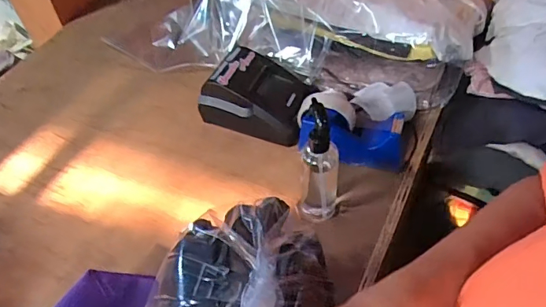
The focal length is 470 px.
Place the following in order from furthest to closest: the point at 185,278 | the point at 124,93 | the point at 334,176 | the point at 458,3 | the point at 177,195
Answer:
the point at 124,93 → the point at 458,3 → the point at 177,195 → the point at 334,176 → the point at 185,278

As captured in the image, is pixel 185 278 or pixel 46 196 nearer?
pixel 185 278

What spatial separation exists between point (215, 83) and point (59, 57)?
1.505ft

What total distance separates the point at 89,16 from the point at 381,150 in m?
0.769

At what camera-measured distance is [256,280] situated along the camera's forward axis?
12.86 inches

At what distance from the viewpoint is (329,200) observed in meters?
0.669

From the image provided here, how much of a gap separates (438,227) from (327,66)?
0.444 meters

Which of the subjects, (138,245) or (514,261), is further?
(138,245)

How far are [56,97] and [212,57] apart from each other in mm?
319

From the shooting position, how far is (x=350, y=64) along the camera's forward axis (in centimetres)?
83.4

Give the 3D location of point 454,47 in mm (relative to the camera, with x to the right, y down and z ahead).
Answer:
(287, -167, 737)

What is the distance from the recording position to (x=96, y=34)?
1.042 metres

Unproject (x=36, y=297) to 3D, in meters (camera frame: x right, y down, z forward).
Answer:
(-0.324, 0.197, 0.640)

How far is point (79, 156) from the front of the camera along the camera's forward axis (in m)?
0.803

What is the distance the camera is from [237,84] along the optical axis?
755 millimetres

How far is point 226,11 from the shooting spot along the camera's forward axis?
2.823 ft

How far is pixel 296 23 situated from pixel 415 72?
233mm

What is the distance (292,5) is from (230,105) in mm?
223

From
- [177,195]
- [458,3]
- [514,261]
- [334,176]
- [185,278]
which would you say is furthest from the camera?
[458,3]

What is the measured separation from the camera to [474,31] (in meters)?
0.817

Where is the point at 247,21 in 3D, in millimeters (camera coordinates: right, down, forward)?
(-46, -236, 834)

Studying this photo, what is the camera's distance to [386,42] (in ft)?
2.582

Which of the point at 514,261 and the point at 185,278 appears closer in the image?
the point at 514,261
